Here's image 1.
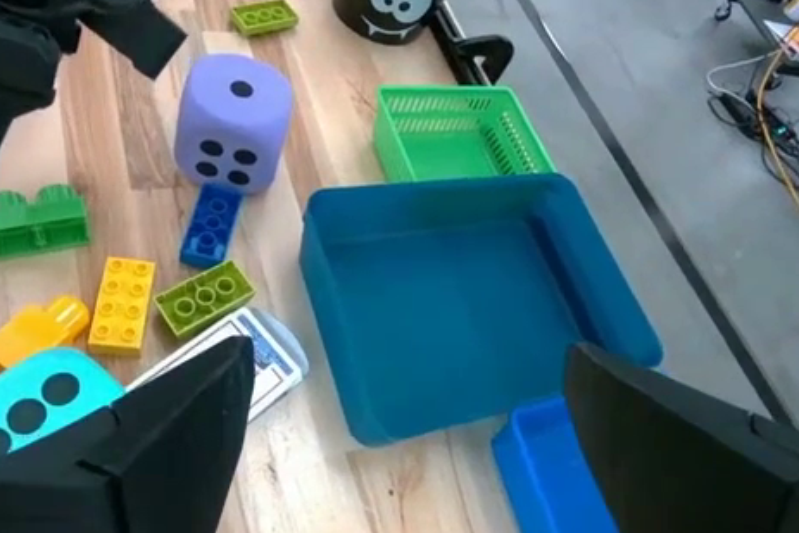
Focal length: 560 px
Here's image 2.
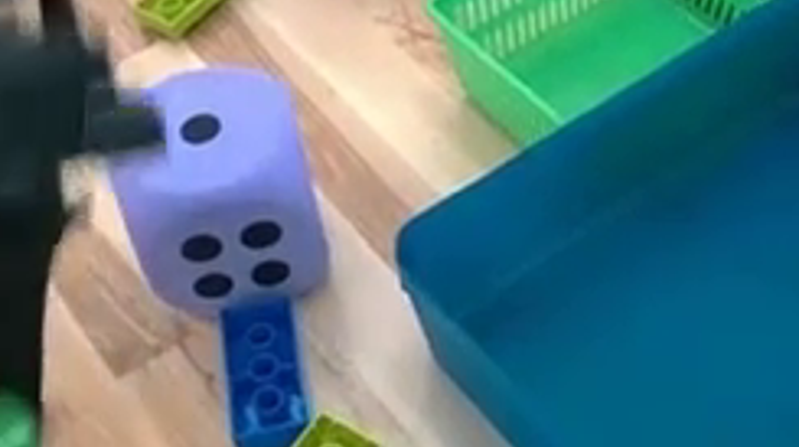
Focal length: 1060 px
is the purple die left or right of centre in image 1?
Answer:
Left
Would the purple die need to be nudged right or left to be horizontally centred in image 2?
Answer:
Right
